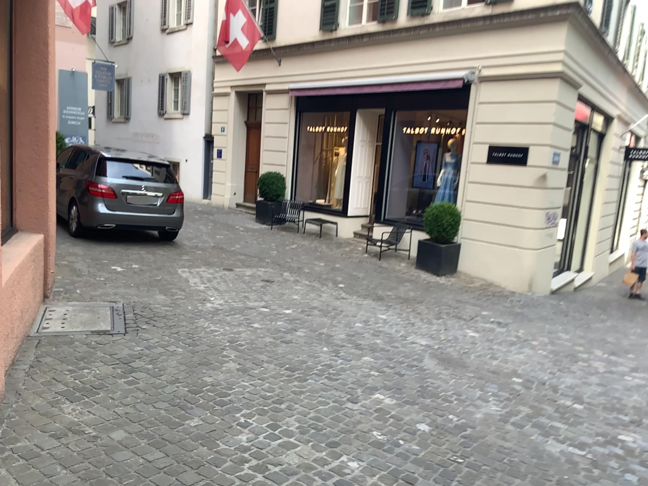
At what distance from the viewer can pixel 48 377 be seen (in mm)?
3289

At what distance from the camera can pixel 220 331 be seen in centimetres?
473

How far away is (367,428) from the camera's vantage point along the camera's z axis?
3.20 metres

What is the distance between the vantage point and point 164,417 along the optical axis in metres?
2.99

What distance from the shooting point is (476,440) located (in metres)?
3.26

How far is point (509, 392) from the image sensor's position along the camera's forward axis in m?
4.29

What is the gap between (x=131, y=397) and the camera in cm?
320

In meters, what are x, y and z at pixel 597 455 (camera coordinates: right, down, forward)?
(1.72, 1.31, 3.33)

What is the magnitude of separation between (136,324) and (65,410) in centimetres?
173

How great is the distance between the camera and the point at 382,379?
161 inches

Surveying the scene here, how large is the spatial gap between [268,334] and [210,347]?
2.25 feet

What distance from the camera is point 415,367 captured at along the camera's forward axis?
456cm

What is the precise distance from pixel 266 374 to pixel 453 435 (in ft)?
4.40

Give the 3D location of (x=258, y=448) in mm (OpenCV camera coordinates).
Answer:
(-312, 1055, 2781)

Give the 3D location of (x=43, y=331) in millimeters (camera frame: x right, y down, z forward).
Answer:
(-2094, 671, 4098)
